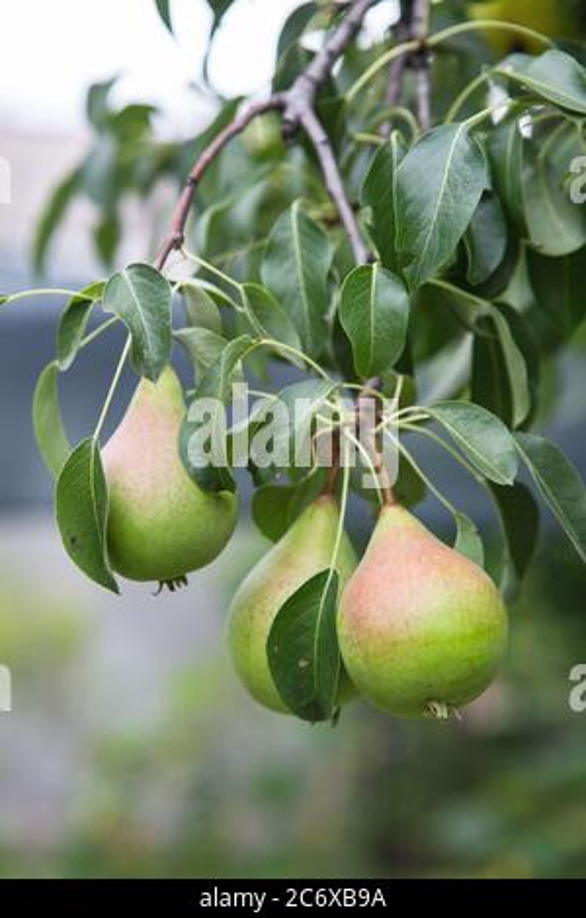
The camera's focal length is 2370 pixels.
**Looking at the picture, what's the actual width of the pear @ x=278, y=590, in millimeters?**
Approx. 60 millimeters.

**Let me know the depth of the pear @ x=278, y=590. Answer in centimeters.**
Approx. 92 centimeters.

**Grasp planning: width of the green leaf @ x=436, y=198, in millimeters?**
Approx. 31 millimeters.

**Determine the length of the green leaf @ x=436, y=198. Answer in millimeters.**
Approx. 65 millimeters.

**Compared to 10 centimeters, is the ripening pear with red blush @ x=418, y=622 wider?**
No.

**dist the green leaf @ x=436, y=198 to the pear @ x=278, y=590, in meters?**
Approx. 0.16 meters.

